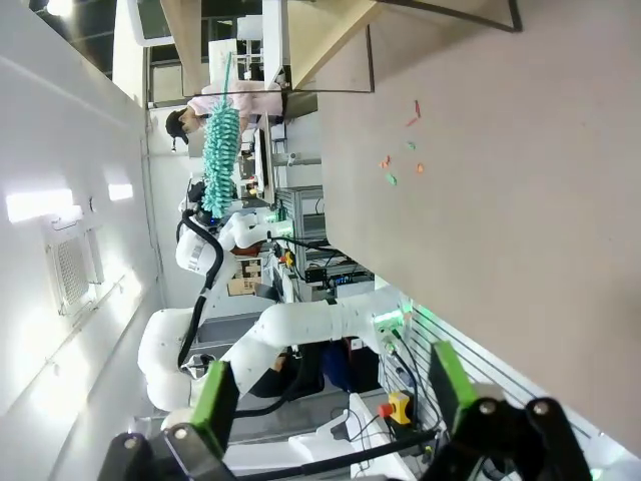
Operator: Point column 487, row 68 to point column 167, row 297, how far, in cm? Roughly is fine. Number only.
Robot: 655
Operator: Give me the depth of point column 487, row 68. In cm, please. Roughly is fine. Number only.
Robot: 36
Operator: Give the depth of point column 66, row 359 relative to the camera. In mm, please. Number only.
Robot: 2191
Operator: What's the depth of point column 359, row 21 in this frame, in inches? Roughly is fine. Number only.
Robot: 12
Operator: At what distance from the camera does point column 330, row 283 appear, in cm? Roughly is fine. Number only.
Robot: 262
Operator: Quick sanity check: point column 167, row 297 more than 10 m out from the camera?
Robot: No.
